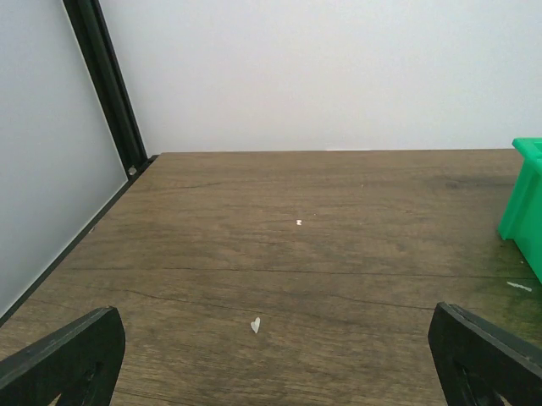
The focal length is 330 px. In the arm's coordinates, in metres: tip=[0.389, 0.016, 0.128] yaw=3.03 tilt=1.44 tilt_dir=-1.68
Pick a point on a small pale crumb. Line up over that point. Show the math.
Small pale crumb: at (254, 324)
Where the gripper would land: below the image
Error right in the image ≈ -0.020 m
Error up in the image ≈ 0.091 m
Image right, in the arm's axes = (cos(yaw), sin(yaw)) = (cos(3.03), sin(3.03)) = (-0.994, 0.111)
Image up, in the arm's axes = (-sin(yaw), cos(yaw)) = (-0.111, -0.994)
Move = error right * image right + error up * image up = -0.020 * (-0.994, 0.111) + 0.091 * (-0.111, -0.994) = (0.010, -0.093) m
New position = tip + move = (0.389, 0.016) + (0.010, -0.093) = (0.399, -0.077) m
Distance to move = sqrt(0.010^2 + (-0.093)^2) = 0.094 m
Lined up to begin with (within 0.02 m)? 0.094 >= 0.02, so no
